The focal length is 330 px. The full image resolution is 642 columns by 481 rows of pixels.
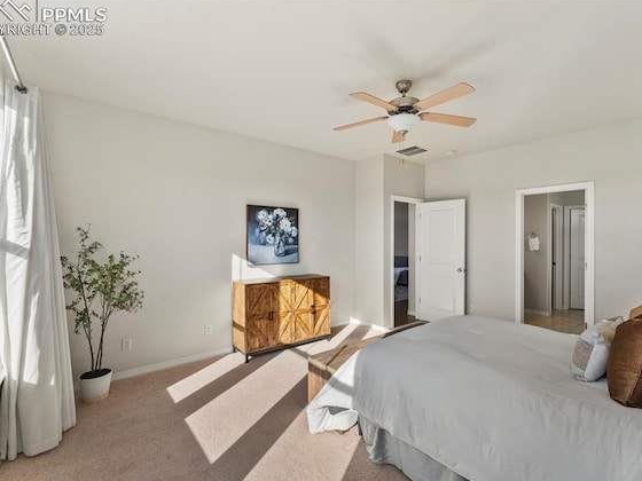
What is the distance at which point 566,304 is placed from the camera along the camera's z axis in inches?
244

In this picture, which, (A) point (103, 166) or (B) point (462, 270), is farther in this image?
(B) point (462, 270)

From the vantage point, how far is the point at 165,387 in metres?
3.07

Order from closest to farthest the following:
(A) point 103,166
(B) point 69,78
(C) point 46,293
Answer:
(C) point 46,293 → (B) point 69,78 → (A) point 103,166

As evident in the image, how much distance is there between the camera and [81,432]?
2.40 metres

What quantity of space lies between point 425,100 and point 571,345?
1.99m

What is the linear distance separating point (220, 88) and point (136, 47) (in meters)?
0.71

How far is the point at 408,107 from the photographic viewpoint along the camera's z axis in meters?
2.58

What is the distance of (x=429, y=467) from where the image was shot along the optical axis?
1789 millimetres

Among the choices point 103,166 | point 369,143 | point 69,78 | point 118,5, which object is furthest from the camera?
point 369,143

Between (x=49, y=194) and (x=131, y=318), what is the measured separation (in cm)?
145

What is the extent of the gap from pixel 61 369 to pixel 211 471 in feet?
4.43

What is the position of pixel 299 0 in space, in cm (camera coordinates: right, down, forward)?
(-11, -134, 182)

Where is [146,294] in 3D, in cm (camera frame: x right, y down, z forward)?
(-180, 56, 343)

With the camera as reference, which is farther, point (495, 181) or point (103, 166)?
point (495, 181)

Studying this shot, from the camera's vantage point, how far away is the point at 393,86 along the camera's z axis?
2740 millimetres

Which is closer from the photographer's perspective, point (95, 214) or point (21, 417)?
point (21, 417)

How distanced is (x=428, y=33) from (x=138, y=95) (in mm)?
2540

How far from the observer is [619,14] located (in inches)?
73.0

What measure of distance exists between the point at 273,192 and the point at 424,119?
7.50 feet

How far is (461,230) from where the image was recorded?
493cm

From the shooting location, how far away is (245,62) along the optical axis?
2.43 m

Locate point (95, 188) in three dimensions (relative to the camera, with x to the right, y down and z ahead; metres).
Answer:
(-2.14, -0.50, 3.18)
